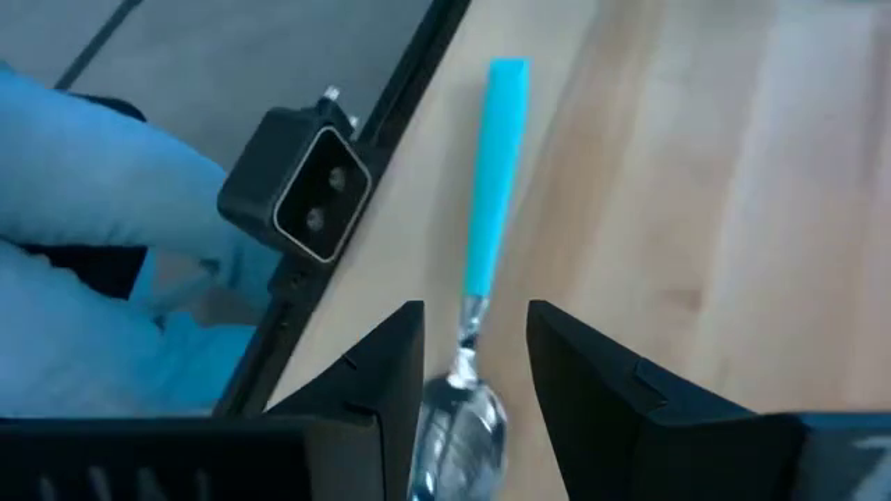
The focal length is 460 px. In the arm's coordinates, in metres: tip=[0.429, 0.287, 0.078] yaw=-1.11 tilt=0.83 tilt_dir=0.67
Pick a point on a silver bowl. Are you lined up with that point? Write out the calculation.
Silver bowl: at (460, 416)
Going straight down, the gripper lands at: (511, 375)
Offset right in the picture ≈ -0.018 m
Offset up in the picture ≈ -0.016 m
Picture right, in the arm's axes = (cos(yaw), sin(yaw)) = (cos(-1.11), sin(-1.11)) = (0.445, -0.896)
Picture up, in the arm's axes = (-sin(yaw), cos(yaw)) = (0.896, 0.445)
Move = offset right × picture right + offset up × picture up = -0.018 × (0.445, -0.896) + (-0.016) × (0.896, 0.445) = (-0.022, 0.009) m
Goal = tip + move = (0.429, 0.287) + (-0.022, 0.009) = (0.407, 0.296) m
Distance to move = √((-0.022)² + 0.009²) = 0.024 m
Lined up (within 0.02 m)? 0.024 ≥ 0.02, so no
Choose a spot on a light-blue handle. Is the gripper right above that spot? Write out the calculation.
Light-blue handle: at (496, 166)
Going straight down, the gripper lands at: (511, 375)
Offset right in the picture ≈ 0.000 m
Offset up in the picture ≈ 0.084 m
Picture right, in the arm's axes = (cos(yaw), sin(yaw)) = (cos(-1.11), sin(-1.11)) = (0.445, -0.896)
Picture up, in the arm's axes = (-sin(yaw), cos(yaw)) = (0.896, 0.445)
Move = offset right × picture right + offset up × picture up = 0.000 × (0.445, -0.896) + 0.084 × (0.896, 0.445) = (0.075, 0.037) m
Goal = tip + move = (0.429, 0.287) + (0.075, 0.037) = (0.504, 0.324) m
Distance to move = √(0.075² + 0.037²) = 0.084 m
Lined up (within 0.02 m)? 0.084 ≥ 0.02, so no
